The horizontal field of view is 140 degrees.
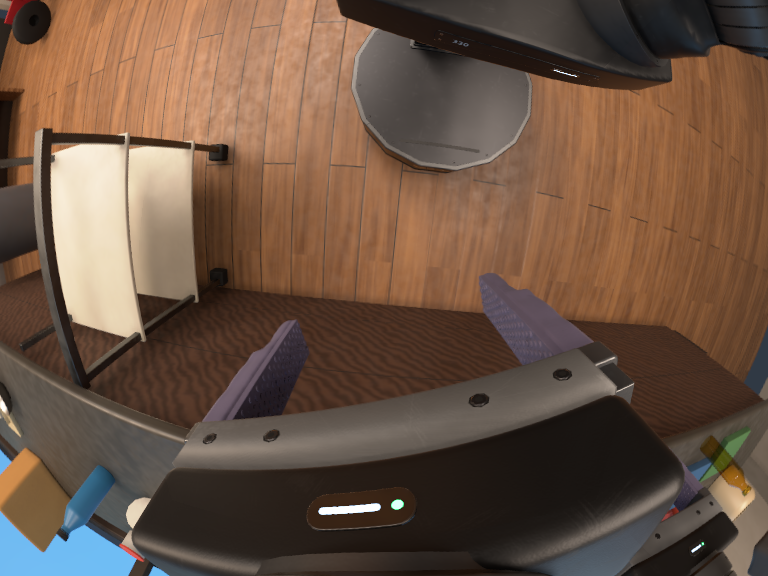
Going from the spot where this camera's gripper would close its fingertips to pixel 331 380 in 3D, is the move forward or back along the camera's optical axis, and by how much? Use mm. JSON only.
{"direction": "forward", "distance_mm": 595}

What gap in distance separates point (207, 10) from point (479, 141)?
1.39 metres

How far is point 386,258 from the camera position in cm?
125.6

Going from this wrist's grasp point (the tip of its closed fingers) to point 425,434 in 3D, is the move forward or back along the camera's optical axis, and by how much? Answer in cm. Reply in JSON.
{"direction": "back", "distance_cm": 12.6}

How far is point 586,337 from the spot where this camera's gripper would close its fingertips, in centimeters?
11.6

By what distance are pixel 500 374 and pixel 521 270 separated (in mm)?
1320

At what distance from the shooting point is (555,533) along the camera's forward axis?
3.0 cm

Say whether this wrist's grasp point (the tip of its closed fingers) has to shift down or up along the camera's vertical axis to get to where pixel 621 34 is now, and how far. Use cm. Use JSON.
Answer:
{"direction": "up", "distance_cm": 30.5}

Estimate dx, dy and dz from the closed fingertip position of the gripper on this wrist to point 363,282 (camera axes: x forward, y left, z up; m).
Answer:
(1.106, 0.088, 0.040)

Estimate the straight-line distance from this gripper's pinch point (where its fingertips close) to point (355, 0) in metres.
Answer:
0.34

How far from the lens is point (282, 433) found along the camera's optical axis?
69 mm

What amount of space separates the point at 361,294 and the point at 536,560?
1.28 m

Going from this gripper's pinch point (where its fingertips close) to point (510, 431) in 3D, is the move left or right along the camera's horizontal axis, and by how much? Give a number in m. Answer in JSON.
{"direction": "right", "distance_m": 0.020}

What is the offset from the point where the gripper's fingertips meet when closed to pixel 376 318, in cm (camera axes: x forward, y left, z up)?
(98.9, 3.2, -9.8)

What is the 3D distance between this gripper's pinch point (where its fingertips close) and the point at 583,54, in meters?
0.36

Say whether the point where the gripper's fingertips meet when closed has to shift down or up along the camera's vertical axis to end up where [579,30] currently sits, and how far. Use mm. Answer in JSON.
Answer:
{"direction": "up", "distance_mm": 315}

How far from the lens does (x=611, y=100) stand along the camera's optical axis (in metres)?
0.98

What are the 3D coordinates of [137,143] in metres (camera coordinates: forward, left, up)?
(0.602, 0.669, 0.392)

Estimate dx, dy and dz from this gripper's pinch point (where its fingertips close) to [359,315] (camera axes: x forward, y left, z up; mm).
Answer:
(999, 97, -87)

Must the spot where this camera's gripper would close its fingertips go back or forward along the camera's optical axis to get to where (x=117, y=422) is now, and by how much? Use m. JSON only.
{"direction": "forward", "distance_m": 0.242}
